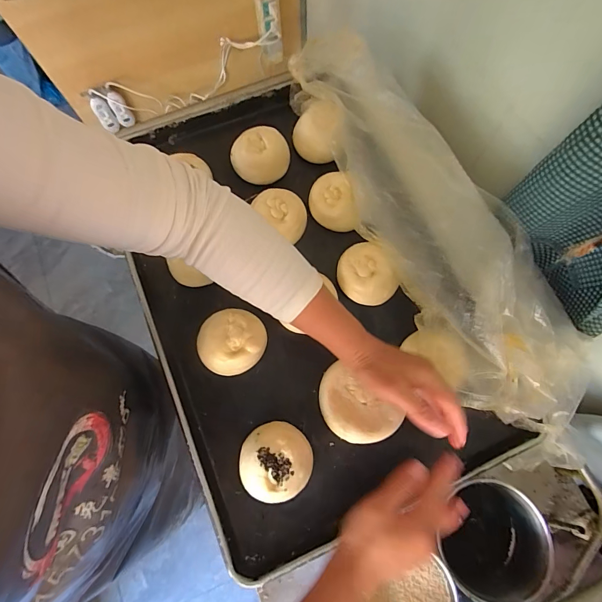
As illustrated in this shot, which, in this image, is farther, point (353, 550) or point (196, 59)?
point (196, 59)

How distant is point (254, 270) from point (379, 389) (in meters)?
0.16

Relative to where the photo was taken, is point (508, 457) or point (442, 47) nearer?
point (508, 457)

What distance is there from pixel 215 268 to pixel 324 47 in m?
0.41

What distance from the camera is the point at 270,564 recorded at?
0.37 meters

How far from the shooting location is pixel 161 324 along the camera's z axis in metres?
0.49

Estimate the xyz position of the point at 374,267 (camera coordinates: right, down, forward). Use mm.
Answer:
(94, -43, 452)

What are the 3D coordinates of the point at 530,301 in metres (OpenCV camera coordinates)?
(0.272, 0.000, 0.422)

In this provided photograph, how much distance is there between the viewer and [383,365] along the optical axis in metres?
0.34

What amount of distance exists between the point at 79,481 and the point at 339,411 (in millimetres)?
256

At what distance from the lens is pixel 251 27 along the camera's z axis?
828 mm

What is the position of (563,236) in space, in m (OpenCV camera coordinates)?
(0.304, -0.075, 0.413)

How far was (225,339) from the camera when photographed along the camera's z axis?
0.41 meters

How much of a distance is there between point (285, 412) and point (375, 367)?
0.17 m

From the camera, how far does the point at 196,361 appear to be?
0.49 m

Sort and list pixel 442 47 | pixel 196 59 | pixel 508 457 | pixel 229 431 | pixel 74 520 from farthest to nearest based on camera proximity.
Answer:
pixel 196 59 > pixel 442 47 > pixel 229 431 > pixel 508 457 > pixel 74 520

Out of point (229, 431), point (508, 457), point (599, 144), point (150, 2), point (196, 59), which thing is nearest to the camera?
point (599, 144)

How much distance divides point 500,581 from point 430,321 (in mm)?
347

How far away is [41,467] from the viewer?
0.20 m

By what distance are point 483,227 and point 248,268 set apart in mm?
286

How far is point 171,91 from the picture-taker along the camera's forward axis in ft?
3.03

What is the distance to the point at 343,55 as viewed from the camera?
50.6 centimetres
